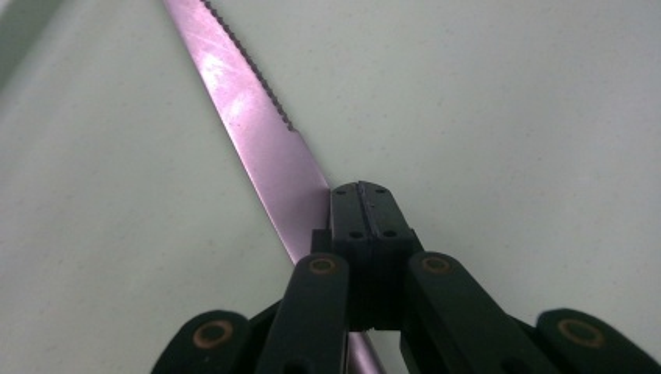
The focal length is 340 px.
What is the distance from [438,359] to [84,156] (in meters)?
0.117

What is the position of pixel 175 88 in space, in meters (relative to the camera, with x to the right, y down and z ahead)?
(-0.052, -0.033, 0.113)

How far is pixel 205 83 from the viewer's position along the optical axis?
11.4 centimetres

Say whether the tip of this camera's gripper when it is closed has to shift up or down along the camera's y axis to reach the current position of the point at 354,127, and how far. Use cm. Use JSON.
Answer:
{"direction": "up", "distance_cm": 2.9}

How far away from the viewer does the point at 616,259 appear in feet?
0.411

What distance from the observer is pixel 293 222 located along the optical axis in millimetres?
95

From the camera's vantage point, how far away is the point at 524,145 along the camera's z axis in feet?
0.406

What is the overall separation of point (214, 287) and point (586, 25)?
6.60 inches

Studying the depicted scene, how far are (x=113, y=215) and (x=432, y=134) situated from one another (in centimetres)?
11.1

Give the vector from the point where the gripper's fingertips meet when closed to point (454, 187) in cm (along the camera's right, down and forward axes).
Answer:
(3.4, -0.7, 0.7)

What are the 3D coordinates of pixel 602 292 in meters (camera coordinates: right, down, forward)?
(0.101, 0.039, 0.124)

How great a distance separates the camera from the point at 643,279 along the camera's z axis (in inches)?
4.97

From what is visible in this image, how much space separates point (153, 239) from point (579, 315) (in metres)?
0.113

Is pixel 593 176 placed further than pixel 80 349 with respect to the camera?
Yes

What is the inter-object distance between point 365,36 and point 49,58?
105 millimetres

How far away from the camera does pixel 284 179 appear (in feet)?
0.312

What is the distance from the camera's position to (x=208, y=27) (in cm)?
11.6

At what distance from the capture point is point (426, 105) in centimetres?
12.1

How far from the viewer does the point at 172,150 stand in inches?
4.40

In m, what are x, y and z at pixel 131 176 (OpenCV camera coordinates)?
(-0.065, -0.003, 0.110)

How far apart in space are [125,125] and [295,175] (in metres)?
0.062

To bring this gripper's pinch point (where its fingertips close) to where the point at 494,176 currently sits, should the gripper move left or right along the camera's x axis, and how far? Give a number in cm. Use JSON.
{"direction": "right", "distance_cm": 5.0}

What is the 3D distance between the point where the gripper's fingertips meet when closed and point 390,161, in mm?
21
